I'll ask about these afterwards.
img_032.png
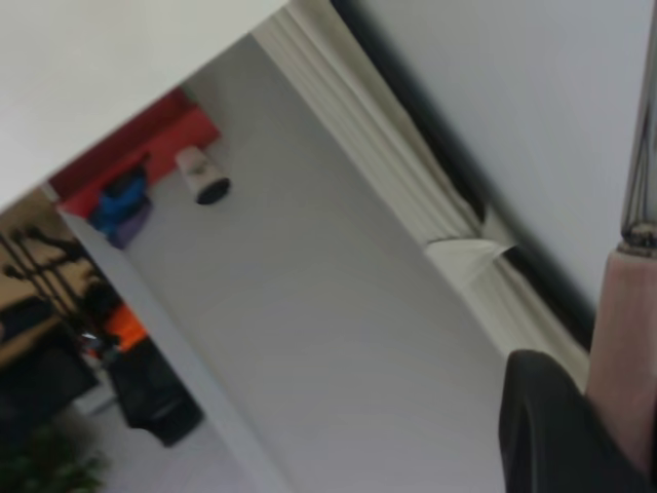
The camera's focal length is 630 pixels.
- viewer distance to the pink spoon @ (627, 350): 4 inches.
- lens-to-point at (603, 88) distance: 25 inches.
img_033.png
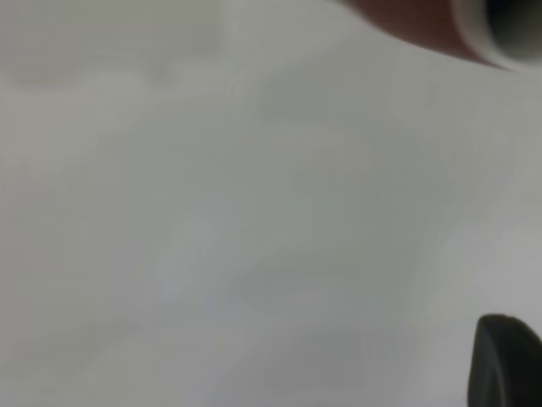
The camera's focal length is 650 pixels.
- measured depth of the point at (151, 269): 12 inches.
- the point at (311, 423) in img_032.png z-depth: 57 inches.
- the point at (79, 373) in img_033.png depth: 12 inches.
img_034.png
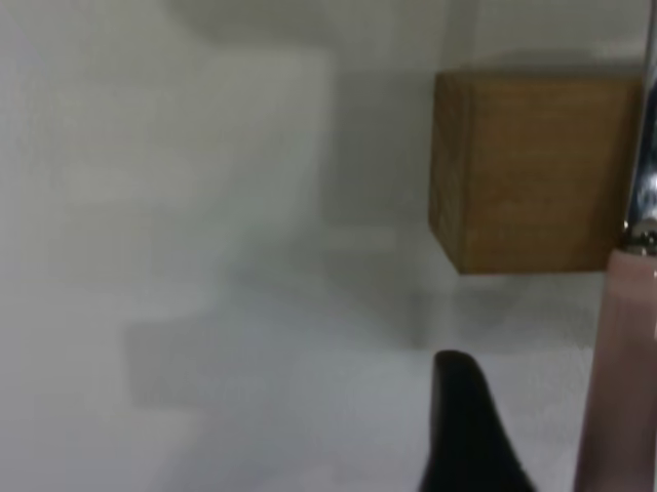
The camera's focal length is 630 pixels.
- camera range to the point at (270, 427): 6 inches.
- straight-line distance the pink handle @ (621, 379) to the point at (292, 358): 3 inches.
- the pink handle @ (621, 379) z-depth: 4 inches.
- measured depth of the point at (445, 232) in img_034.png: 5 inches.
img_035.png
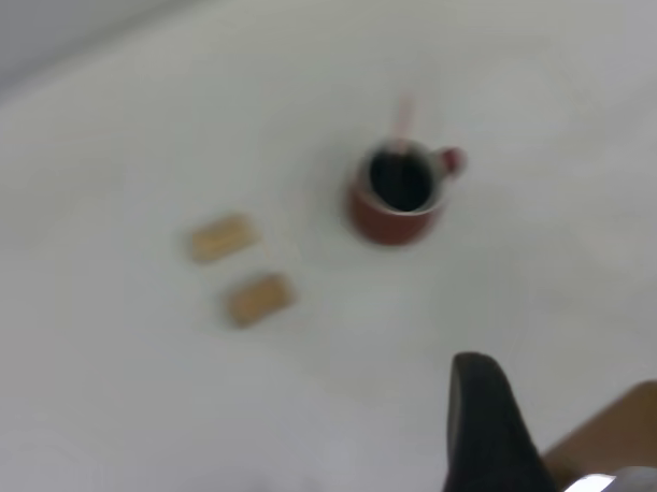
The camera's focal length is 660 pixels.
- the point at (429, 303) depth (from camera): 26 inches.
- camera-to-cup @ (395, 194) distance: 25 inches.
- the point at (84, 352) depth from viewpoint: 24 inches.
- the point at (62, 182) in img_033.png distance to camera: 10 inches.
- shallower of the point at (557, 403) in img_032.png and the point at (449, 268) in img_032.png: The point at (557, 403) in img_032.png.
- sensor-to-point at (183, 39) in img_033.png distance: 10 inches.
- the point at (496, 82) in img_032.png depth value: 34 inches.
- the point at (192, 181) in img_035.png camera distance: 26 inches.
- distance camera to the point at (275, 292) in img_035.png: 24 inches.
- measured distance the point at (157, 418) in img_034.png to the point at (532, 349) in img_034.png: 4 inches.
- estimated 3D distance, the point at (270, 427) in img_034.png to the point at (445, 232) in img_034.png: 3 inches.
